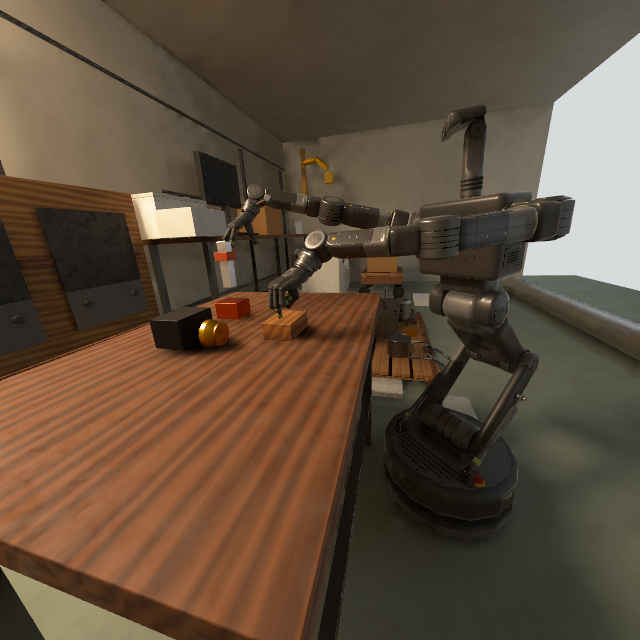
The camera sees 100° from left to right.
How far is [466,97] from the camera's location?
4.394 metres

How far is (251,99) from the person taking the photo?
4.117 m

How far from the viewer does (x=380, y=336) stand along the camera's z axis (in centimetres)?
268.1

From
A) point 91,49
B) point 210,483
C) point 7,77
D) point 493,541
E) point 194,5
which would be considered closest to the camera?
point 210,483

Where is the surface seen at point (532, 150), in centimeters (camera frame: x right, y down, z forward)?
(399.7, -318.8, 500.4)

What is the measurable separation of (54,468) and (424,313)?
390.1 cm

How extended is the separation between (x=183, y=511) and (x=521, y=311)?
175.88 inches

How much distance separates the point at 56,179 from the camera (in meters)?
2.069

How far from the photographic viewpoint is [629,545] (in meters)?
0.969

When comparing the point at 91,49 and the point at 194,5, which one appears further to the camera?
the point at 194,5

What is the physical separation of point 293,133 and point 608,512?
6702 mm

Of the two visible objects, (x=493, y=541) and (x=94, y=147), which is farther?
(x=94, y=147)

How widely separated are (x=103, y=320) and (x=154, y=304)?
1.620 ft

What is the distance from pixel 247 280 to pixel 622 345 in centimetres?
476.1

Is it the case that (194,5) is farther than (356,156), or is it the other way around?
(356,156)

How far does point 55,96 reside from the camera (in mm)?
2045

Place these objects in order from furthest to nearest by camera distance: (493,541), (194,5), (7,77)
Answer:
(194,5) > (7,77) > (493,541)

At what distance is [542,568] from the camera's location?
0.917m

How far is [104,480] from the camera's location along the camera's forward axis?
1.093ft

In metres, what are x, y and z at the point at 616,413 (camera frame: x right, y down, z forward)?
(1.822, 0.575, 1.635)

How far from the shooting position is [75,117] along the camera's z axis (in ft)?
7.140

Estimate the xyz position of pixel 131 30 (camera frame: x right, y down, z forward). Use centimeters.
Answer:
(-184.3, -283.0, 260.1)

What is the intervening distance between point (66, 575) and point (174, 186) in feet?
12.321
